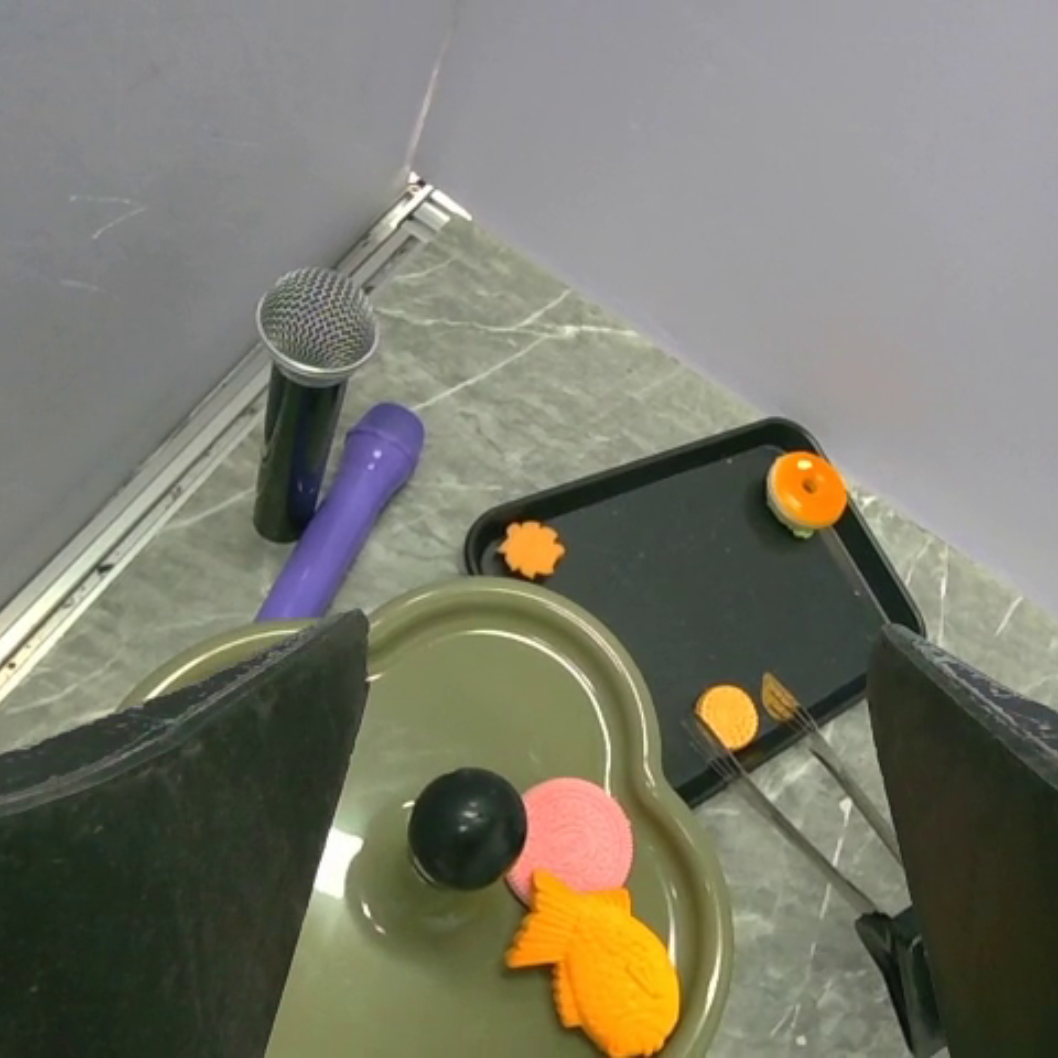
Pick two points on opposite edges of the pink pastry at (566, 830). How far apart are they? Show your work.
True span ~ 3.6 cm
Endpoints: (558, 778), (575, 889)
Span in the image = sqrt((575 - 558)**2 + (889 - 778)**2) = 112 px
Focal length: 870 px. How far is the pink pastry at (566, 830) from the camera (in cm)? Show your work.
Distance = focal length * true span / span in the image = 870 * 3.6 / 112 = 28.0 cm
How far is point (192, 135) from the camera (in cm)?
40.7
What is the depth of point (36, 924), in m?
0.070
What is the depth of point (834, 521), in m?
0.721
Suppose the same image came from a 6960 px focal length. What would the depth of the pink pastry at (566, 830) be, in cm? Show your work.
Distance = focal length * true span / span in the image = 6960 * 3.6 / 112 = 223.7 cm
